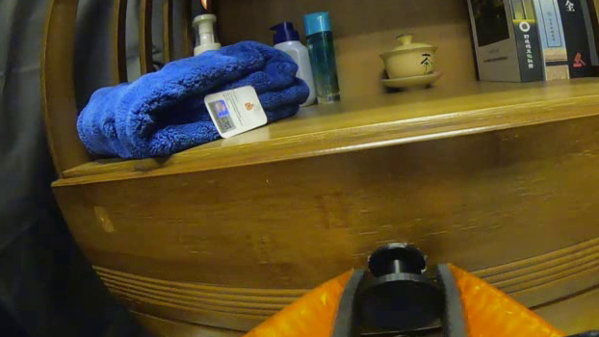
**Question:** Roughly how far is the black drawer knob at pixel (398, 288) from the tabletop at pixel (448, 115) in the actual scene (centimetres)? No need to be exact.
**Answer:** 10

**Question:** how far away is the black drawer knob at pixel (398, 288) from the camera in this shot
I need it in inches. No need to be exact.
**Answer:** 5

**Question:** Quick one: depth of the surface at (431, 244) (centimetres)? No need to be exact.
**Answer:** 15

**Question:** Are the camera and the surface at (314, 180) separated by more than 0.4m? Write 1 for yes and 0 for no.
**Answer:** 0

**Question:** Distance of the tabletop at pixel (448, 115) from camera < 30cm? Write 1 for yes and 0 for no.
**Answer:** 1

